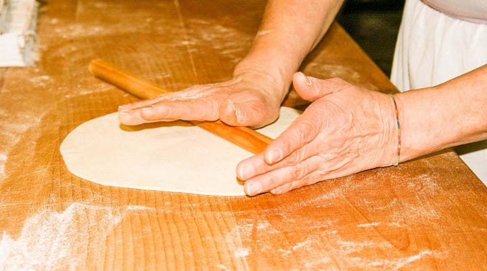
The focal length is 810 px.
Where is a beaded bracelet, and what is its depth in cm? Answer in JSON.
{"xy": [398, 130], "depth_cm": 82.5}
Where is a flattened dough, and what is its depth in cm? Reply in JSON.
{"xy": [159, 156], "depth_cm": 87.5}
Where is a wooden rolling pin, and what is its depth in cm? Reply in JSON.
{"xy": [153, 91], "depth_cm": 94.5}
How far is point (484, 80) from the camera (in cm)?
79.2
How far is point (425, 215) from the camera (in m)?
0.787
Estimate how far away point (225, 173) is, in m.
0.849
